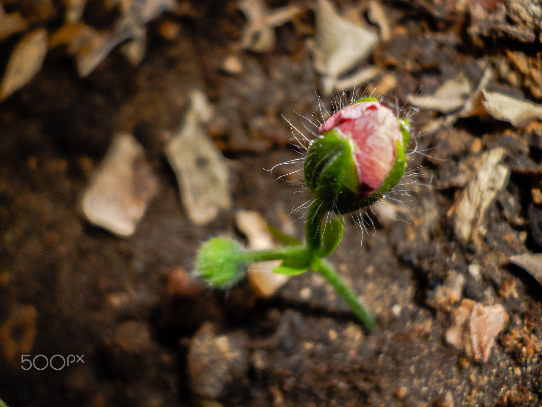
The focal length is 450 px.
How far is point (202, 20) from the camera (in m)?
0.083
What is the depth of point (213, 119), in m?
0.081
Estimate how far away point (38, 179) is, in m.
0.080
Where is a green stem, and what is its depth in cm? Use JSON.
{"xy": [345, 292], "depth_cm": 6.2}
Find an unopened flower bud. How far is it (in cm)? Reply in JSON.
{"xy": [356, 156], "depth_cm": 4.4}
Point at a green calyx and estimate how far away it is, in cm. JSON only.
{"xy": [344, 171], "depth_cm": 4.5}
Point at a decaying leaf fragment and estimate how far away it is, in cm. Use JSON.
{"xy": [199, 164], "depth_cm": 8.0}
